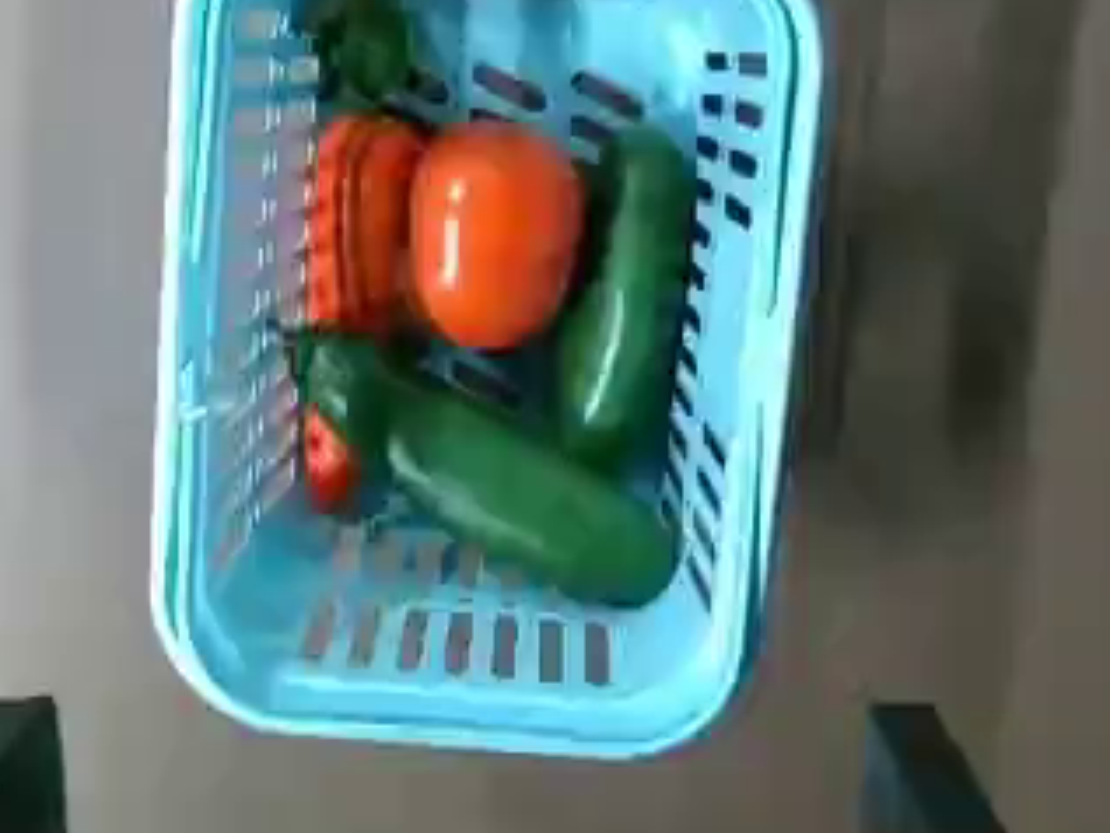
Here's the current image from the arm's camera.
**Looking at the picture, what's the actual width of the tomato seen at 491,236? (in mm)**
66mm.

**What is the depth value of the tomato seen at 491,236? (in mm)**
502mm.

